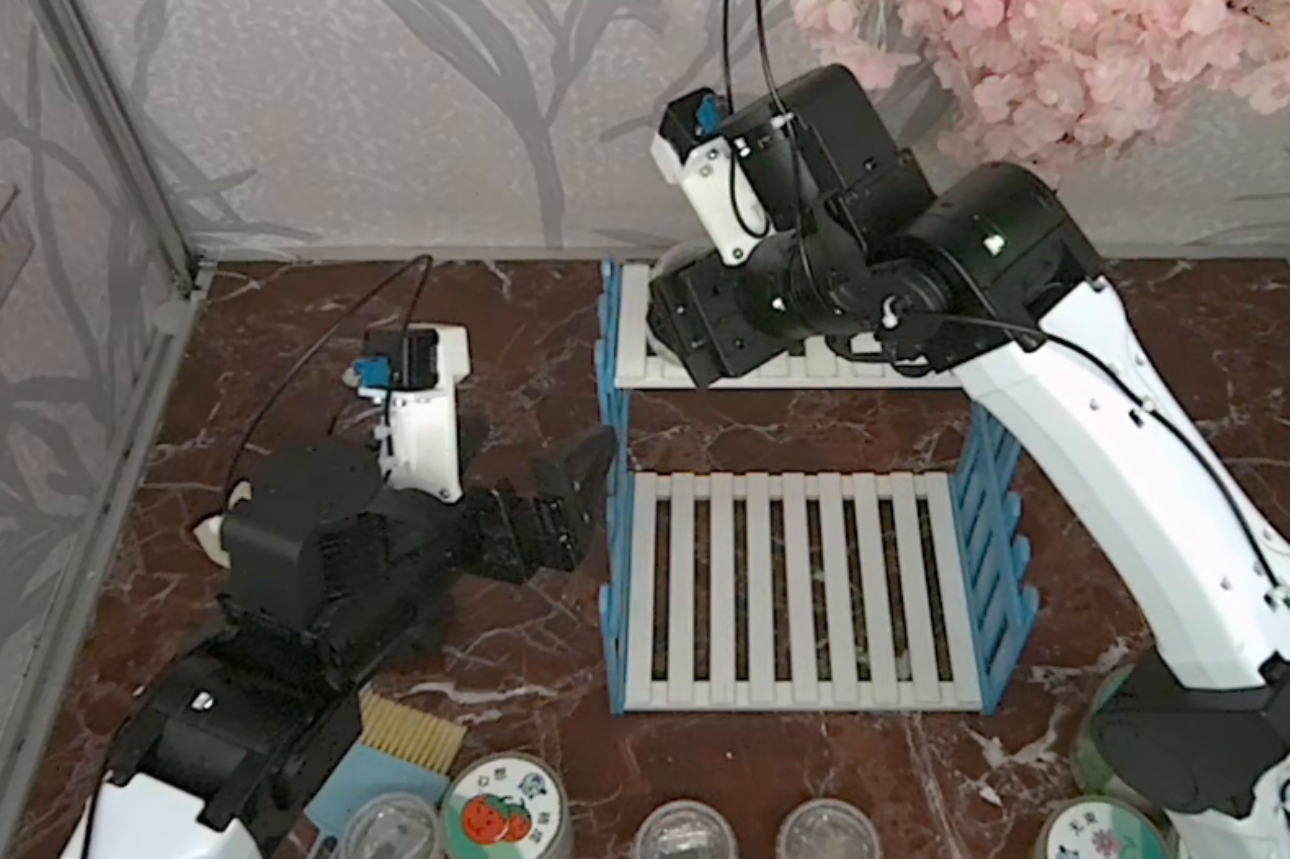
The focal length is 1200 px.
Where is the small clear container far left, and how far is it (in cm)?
(391, 848), 80.0 cm
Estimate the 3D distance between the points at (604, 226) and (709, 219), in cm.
60.9
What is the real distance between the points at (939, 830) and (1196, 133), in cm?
70.8
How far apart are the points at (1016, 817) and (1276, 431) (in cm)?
45.3
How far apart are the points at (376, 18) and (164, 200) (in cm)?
31.5
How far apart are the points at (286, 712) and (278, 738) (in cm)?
1.3
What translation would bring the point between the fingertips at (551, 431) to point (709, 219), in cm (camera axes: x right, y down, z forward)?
9.5, -11.9, -7.4
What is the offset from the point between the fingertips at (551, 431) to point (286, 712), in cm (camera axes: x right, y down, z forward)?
-8.9, 11.0, -20.1
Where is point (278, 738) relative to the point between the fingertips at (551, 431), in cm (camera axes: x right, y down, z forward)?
-8.9, 11.8, -21.1
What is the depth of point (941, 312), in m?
0.494
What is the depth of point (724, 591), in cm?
97.3
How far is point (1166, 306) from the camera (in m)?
1.193
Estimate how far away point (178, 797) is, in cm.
49.4
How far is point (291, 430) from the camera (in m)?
1.098
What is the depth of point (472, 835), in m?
0.778
